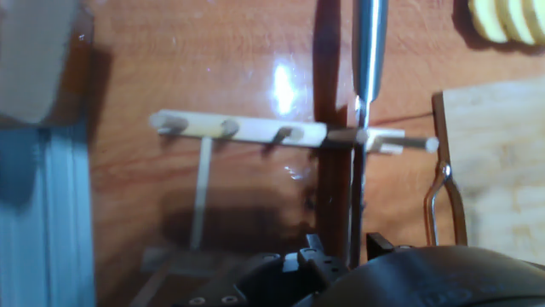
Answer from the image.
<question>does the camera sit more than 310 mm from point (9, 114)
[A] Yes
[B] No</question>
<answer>[B] No</answer>
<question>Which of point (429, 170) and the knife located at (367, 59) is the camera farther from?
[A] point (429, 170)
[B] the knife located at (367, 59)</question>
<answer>[A] point (429, 170)</answer>
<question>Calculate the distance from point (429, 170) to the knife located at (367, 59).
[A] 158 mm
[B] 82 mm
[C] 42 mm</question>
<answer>[A] 158 mm</answer>
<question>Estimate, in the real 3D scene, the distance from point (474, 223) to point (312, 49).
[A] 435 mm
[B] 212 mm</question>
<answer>[B] 212 mm</answer>
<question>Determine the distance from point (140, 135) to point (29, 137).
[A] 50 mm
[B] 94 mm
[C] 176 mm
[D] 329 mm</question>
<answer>[B] 94 mm</answer>
